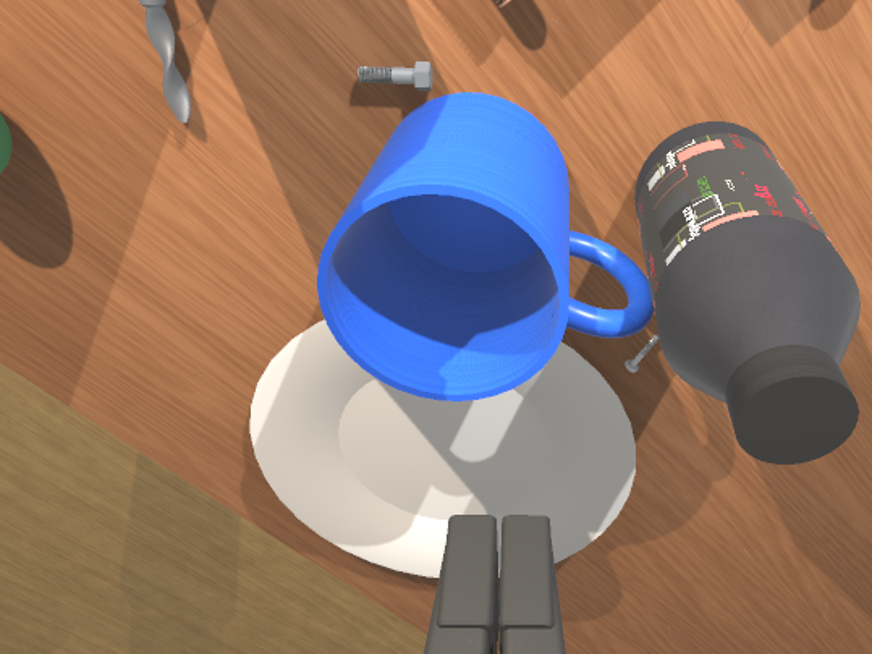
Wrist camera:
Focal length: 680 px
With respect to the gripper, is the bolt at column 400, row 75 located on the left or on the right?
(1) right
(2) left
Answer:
2
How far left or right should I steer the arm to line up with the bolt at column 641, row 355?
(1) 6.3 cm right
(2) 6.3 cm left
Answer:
1
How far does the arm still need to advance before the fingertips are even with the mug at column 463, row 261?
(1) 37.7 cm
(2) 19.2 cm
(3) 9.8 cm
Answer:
2
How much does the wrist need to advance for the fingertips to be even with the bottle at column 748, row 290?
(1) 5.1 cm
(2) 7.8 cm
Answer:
2
